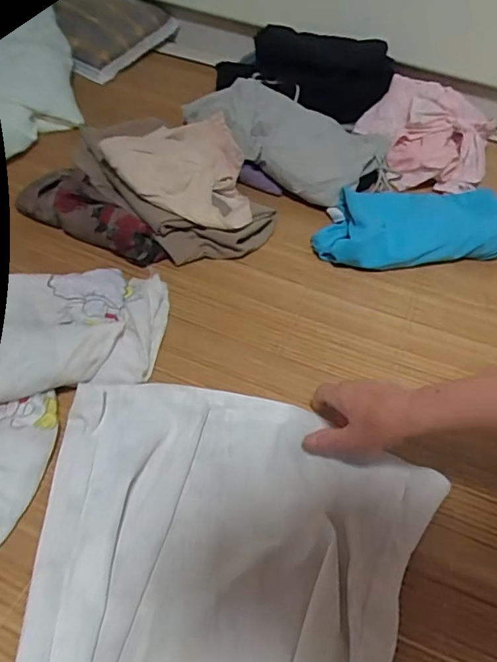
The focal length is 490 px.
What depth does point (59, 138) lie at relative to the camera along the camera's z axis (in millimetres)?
881

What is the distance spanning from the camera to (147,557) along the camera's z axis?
441mm

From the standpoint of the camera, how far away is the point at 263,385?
1.957 feet

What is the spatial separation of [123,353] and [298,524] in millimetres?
272

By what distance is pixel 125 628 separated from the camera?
0.400 metres

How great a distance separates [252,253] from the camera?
2.470 feet

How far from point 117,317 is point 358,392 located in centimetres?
32.1

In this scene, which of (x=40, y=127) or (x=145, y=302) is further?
(x=40, y=127)

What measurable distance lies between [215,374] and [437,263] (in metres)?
0.402

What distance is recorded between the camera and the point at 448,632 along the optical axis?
42.9 centimetres

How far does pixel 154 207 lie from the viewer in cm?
71.6

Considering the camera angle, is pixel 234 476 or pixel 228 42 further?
pixel 228 42

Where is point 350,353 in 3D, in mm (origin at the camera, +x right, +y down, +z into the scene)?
(134, 30, 642)

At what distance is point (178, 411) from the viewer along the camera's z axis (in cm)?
53.5

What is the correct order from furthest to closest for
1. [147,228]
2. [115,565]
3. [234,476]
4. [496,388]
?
[147,228] > [234,476] > [115,565] > [496,388]

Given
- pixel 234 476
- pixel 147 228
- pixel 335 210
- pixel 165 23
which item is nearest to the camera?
pixel 234 476

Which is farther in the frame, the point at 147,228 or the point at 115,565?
the point at 147,228

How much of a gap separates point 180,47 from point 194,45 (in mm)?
43

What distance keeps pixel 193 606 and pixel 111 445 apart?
176 mm

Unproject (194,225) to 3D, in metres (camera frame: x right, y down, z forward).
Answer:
(-0.079, -0.154, 0.716)

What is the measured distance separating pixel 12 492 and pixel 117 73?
934mm

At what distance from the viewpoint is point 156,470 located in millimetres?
497

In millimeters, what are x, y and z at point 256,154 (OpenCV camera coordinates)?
(14, -308, 851)
